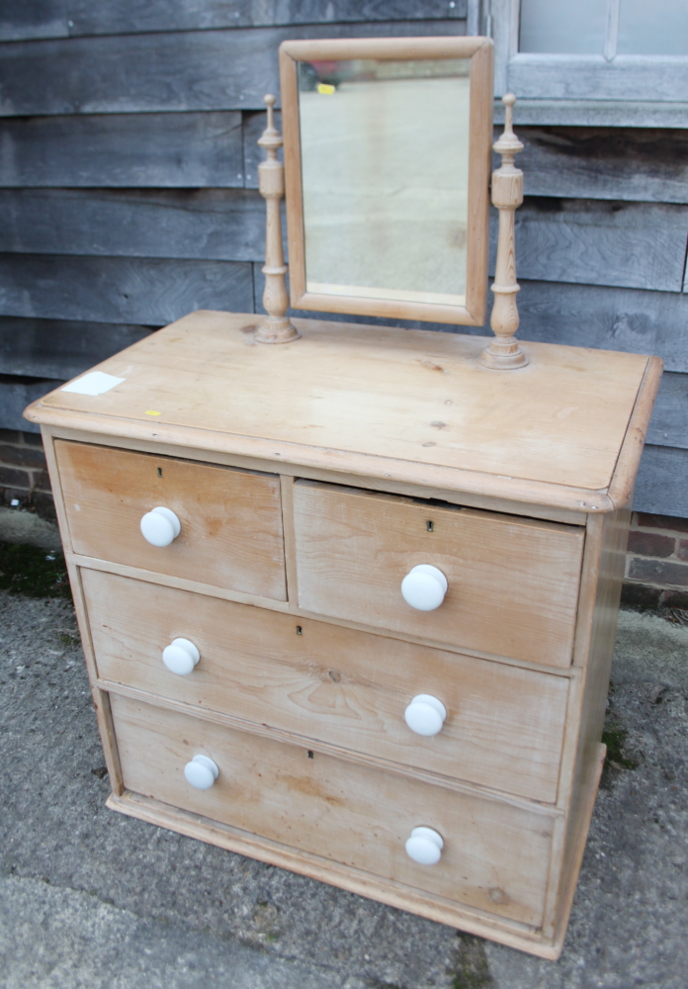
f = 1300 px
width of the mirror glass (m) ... 0.27
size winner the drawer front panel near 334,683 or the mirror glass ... drawer front panel
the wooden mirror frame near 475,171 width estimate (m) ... 0.33
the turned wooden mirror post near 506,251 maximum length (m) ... 0.45
